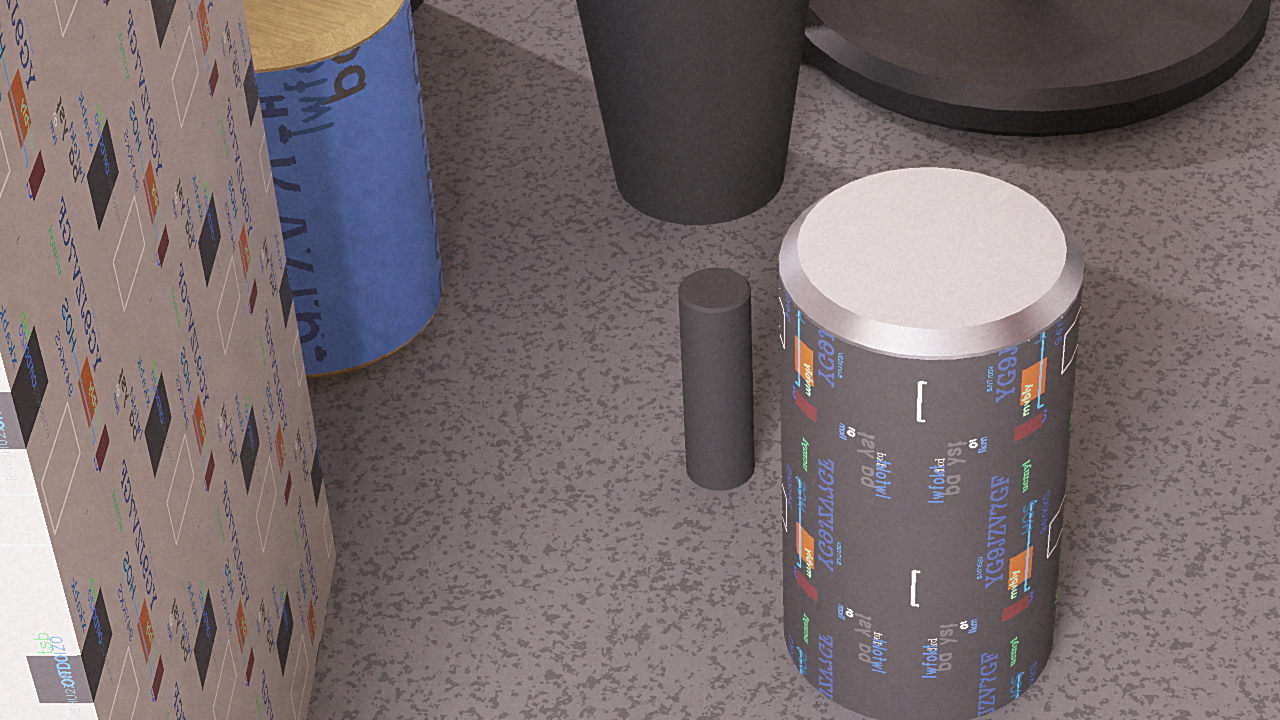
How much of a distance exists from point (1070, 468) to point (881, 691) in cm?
10.9

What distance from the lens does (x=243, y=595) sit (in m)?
0.55

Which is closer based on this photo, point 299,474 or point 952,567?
point 952,567

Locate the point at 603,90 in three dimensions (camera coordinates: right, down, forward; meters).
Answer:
(-0.011, -0.079, 0.745)

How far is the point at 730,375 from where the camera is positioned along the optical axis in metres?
0.65

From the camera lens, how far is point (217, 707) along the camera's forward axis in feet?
1.71

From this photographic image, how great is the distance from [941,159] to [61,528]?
427 millimetres

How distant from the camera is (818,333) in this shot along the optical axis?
1.767 ft

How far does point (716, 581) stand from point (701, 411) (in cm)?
4.4

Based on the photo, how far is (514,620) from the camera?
63.9cm

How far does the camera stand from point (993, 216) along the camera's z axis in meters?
0.56

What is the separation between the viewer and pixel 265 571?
1.868ft

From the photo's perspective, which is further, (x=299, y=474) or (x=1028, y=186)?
(x=1028, y=186)

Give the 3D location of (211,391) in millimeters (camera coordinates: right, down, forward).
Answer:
(-87, 6, 518)

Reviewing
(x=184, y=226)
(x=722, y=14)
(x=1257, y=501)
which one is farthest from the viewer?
(x=722, y=14)

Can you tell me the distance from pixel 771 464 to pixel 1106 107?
0.18 m

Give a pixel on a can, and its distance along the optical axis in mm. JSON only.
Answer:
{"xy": [925, 440], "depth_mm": 542}

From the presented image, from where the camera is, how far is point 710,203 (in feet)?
2.48
